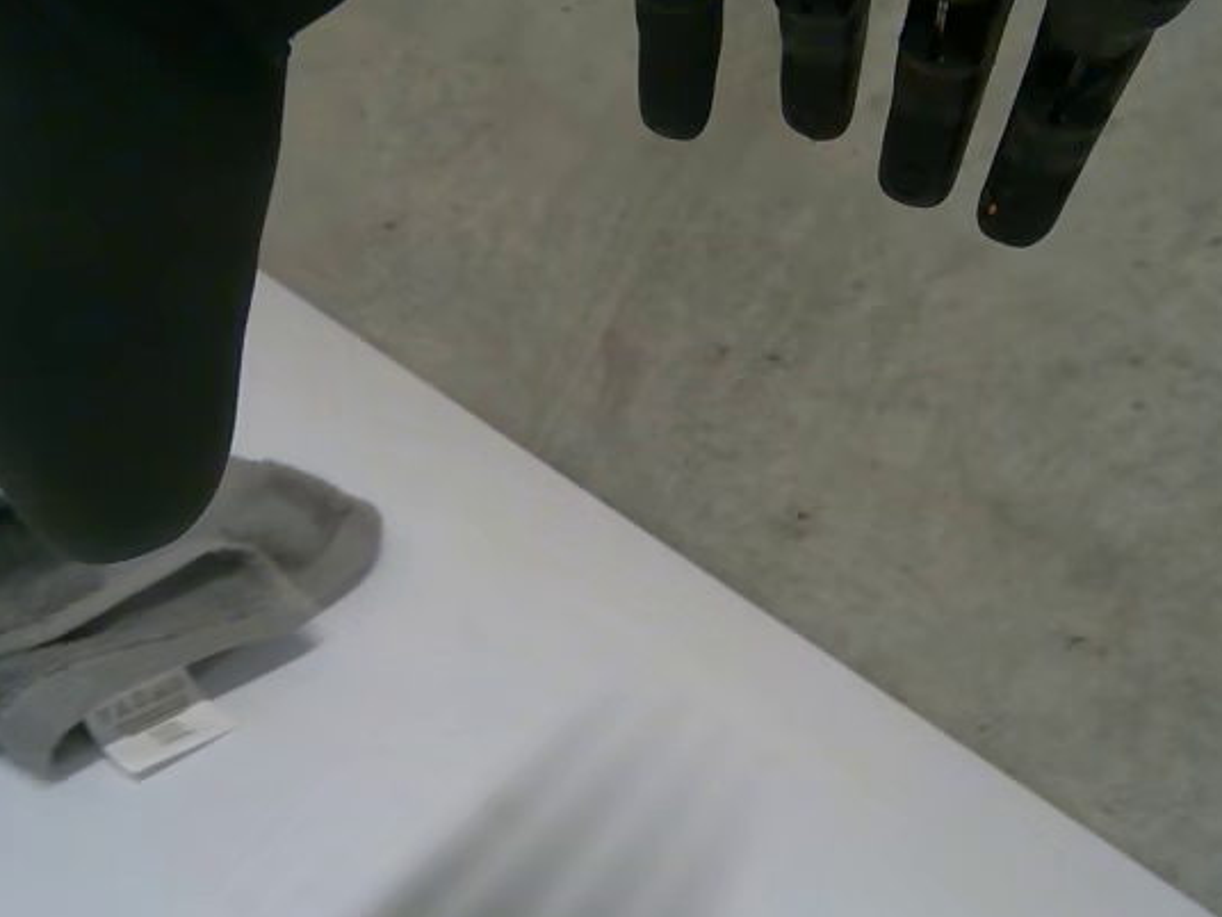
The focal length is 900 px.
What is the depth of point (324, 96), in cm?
76.8
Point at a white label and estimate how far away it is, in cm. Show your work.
Position in the image: (158, 717)
Opposite edges: (104, 750), (204, 696)
Apparent size = sqrt((204 - 104)**2 + (750 - 696)**2) = 114 px
Physical size ~ 4.0 cm
Distance = focal length * physical size / apparent size = 900 * 4.0 / 114 = 31.6 cm
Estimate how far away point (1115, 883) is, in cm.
56.0
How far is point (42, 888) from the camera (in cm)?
26.5
